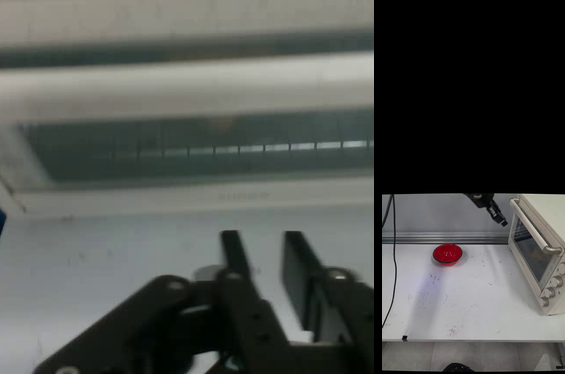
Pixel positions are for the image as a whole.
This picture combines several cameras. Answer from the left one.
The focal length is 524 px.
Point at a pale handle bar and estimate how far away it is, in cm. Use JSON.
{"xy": [185, 91], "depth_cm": 23.5}
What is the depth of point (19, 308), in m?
0.485
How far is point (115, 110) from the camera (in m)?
0.240
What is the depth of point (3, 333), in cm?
47.6
